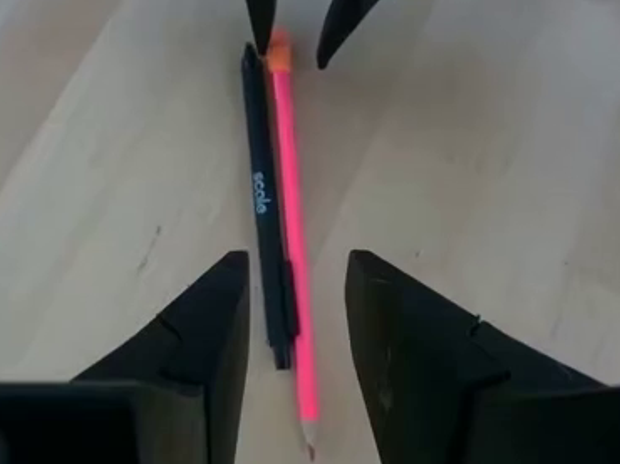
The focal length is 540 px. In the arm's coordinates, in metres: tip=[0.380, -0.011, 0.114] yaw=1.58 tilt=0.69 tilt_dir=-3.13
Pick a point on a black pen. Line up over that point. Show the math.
Black pen: at (257, 203)
Where the gripper would land: (275, 336)
Offset right in the picture ≈ -0.006 m
Offset up in the picture ≈ 0.055 m
Picture right, in the arm's axes = (cos(yaw), sin(yaw)) = (cos(1.58), sin(1.58)) = (-0.009, 1.000)
Picture up, in the arm's axes = (-sin(yaw), cos(yaw)) = (-1.000, -0.009)
Move = offset right × picture right + offset up × picture up = -0.006 × (-0.009, 1.000) + 0.055 × (-1.000, -0.009) = (-0.055, -0.006) m
New position = tip + move = (0.380, -0.011) + (-0.055, -0.006) = (0.325, -0.017) m
Length of the move = √((-0.055)² + (-0.006)²) = 0.055 m
Lined up already (within 0.02 m)? 0.055 ≥ 0.02, so no
